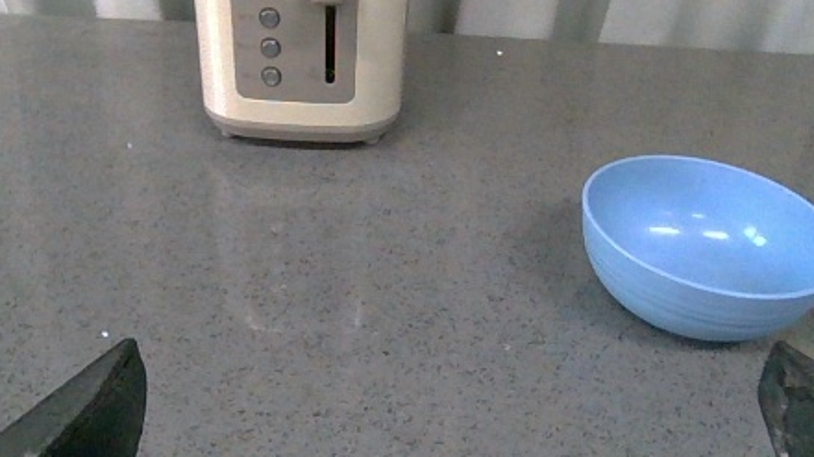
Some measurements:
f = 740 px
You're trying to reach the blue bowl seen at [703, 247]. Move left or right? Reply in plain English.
With respect to the fingers, the blue bowl is located on the right.
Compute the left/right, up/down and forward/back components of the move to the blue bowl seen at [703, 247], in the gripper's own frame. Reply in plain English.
In the end effector's own frame, reaching the blue bowl seen at [703, 247] takes a move of 18.7 cm right, 16.8 cm down and 29.2 cm forward.
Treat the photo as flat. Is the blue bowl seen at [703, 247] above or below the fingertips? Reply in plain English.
The blue bowl seen at [703, 247] appears above the fingertips in the photo.
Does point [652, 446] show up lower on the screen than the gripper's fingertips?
Yes.
